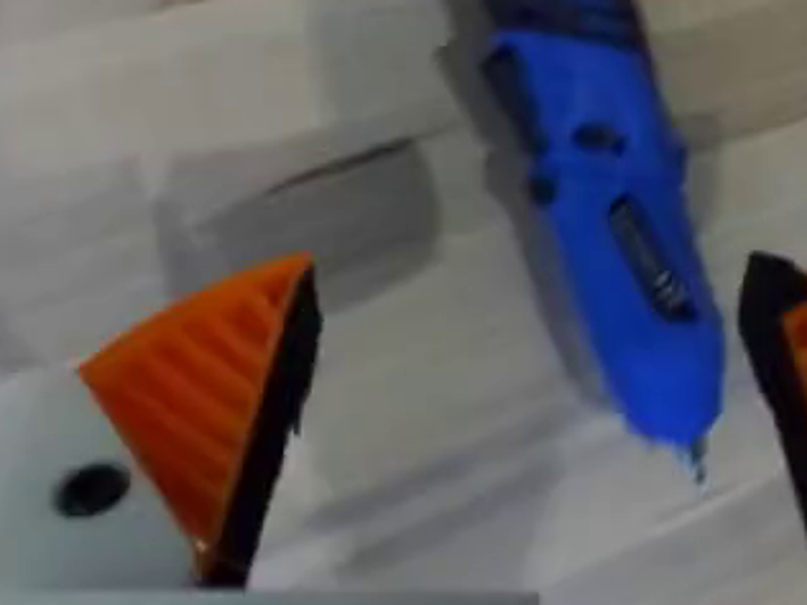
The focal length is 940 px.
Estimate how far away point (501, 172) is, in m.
0.318
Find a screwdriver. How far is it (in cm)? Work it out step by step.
Position in the image: (580, 274)
Edges: (529, 184), (674, 136)
Size in pixels = √((674 - 529)² + (184 - 136)²) = 153 px
Actual size ≈ 4.9 cm
Depth = focal length × actual size / size in pixels = 940 × 4.9 / 153 = 30.1 cm
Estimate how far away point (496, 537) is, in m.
0.348
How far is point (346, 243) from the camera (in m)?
0.305
